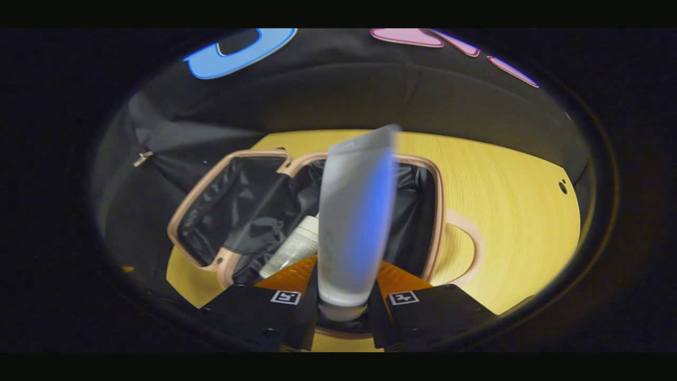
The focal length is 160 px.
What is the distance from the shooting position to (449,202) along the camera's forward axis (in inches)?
8.93

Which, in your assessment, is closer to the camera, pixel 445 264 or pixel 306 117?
pixel 445 264

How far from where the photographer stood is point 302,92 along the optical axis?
0.875 feet

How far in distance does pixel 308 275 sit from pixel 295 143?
0.415 metres

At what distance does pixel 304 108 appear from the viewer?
0.326 meters

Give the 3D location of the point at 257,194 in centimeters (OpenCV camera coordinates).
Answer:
(-12.0, -1.5, 21.4)

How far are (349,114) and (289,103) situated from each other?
15.7 cm

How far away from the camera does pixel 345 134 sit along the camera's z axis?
400mm

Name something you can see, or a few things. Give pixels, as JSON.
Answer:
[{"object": "tube", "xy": [354, 222]}]

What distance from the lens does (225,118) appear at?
34.5 centimetres

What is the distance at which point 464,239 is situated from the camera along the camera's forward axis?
181 millimetres

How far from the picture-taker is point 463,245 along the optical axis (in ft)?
0.577

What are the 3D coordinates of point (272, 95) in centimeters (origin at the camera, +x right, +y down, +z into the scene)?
(-16.5, -30.4, 27.4)

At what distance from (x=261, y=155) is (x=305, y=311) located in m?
0.291

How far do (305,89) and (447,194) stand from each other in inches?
15.11

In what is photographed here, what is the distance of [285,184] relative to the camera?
0.753 feet

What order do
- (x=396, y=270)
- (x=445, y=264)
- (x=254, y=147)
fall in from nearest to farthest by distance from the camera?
1. (x=396, y=270)
2. (x=445, y=264)
3. (x=254, y=147)

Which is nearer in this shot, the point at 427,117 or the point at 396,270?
the point at 396,270
